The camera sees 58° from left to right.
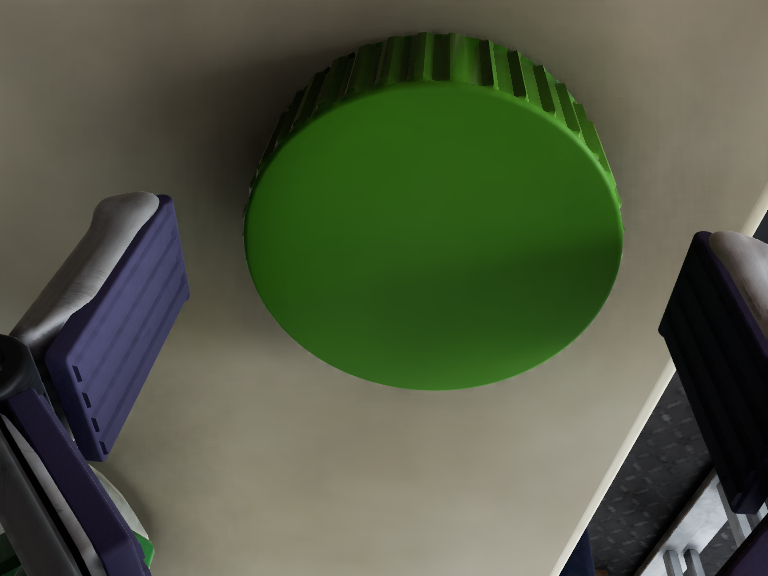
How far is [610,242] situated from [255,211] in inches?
2.65

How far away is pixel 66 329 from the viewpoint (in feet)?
0.329

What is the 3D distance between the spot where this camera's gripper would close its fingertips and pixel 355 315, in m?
0.021

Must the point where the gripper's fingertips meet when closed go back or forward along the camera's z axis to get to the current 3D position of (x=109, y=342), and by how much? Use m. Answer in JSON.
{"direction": "back", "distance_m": 0.027}

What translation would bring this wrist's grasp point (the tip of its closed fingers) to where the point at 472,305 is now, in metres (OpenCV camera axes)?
(0.010, 0.009, 0.006)

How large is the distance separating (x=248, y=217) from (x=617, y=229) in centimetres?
7.0

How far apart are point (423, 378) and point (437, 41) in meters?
0.072

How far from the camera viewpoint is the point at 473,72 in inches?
4.72

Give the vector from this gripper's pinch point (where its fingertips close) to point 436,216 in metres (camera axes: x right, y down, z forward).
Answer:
(0.002, -0.008, -0.007)

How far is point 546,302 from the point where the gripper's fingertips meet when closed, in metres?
0.026

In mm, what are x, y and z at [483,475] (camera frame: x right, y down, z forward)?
(31, 59, 216)

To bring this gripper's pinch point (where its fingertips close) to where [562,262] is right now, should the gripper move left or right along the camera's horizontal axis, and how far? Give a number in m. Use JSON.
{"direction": "right", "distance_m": 0.026}

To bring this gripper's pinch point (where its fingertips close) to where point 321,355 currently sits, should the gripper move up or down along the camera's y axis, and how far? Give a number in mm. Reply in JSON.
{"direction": "down", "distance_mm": 20}

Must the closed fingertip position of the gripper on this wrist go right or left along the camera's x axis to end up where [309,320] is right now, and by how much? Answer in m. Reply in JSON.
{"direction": "left", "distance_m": 0.024}

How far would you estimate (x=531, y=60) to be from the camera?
134 millimetres

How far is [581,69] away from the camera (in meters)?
0.134

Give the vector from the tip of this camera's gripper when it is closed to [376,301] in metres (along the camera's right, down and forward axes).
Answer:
(-0.010, 0.008, 0.007)

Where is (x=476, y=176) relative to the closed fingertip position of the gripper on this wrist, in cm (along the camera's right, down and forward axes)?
(0.8, -1.5, -1.3)

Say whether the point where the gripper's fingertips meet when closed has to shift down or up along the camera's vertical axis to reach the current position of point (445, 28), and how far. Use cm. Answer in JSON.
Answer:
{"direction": "up", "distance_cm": 4.4}

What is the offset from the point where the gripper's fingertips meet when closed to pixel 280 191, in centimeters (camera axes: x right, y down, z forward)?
(-2.7, -1.3, -0.8)
